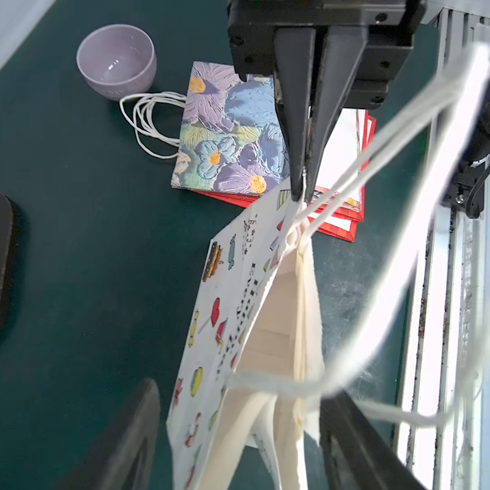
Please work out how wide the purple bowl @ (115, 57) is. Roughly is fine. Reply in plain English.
I'd say 4in.
